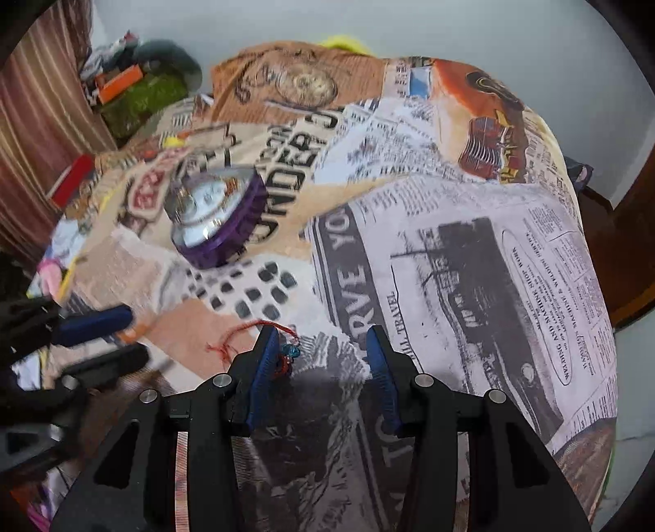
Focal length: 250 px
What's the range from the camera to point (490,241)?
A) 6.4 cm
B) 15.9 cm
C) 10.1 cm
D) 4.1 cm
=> B
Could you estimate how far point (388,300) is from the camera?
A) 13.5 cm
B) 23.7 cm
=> A
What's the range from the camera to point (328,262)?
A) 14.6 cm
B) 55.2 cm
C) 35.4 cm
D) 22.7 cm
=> A
